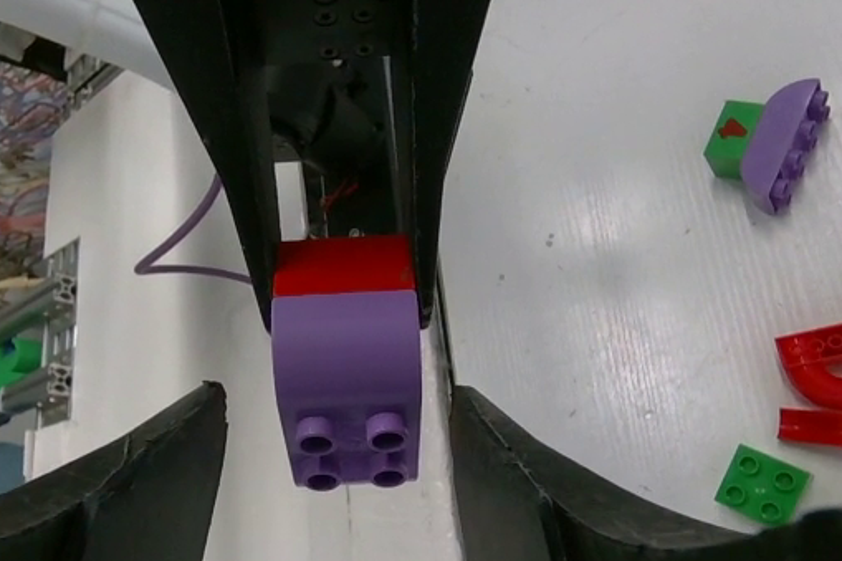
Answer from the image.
Q1. Suppose I rotate this shot 90° clockwise to make it portrait. Will the purple brick at [346, 396] sit lower or higher in the frame than the red arch?
A1. higher

Q2. The arm must reach the purple brick at [346, 396], starting from the purple dome; which direction across the image is that, right or left?
A2. left

Q3. Camera's-eye view: which sideways move, right or left, would risk hitting the red arch?
A3. right

Q4. With pixel rows counted downward from the top edge, which has the larger row number, the green four-stud brick at [763, 485] or the purple dome?
A4. the green four-stud brick

